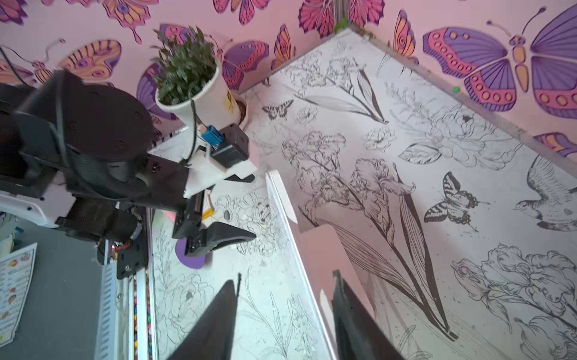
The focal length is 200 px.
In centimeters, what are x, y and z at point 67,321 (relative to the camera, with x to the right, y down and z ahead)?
(-45.8, 28.8, 43.0)

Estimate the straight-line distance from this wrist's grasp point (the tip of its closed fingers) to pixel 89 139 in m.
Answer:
0.158

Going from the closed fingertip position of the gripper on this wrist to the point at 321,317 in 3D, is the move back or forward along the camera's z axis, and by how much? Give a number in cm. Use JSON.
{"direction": "forward", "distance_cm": 3.4}

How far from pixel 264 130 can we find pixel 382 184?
30.2cm

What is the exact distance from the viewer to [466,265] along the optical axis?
28.8cm

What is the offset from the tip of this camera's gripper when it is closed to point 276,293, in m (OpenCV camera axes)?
(-0.013, 0.134, 0.247)

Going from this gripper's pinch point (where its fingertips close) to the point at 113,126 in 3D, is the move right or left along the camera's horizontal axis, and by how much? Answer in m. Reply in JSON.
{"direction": "left", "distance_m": 0.126}

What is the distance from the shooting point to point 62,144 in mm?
133

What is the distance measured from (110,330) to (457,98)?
0.814m

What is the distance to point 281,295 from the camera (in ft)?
1.111

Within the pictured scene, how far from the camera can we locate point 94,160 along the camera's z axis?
0.141 meters

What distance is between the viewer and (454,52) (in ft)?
1.341

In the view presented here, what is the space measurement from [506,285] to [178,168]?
44.4cm

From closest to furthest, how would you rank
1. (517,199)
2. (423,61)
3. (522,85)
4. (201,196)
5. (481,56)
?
(201,196) < (517,199) < (522,85) < (481,56) < (423,61)

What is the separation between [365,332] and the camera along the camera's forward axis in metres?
0.064

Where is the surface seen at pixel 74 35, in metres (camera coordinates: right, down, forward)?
(-0.463, -0.292, 0.447)

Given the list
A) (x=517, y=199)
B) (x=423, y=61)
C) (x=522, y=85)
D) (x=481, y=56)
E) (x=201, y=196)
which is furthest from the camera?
(x=423, y=61)

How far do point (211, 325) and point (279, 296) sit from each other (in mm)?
306

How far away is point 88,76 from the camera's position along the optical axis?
0.506 m

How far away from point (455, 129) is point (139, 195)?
51.3 cm

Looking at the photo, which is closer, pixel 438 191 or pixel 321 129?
pixel 438 191

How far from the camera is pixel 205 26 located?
53.8 cm

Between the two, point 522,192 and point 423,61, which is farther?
point 423,61

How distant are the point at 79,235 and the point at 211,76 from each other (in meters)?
0.381

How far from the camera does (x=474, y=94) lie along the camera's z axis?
0.408m

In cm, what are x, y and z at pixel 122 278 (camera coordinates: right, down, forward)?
(-34.4, 20.4, 43.4)

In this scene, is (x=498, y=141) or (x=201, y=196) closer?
(x=201, y=196)
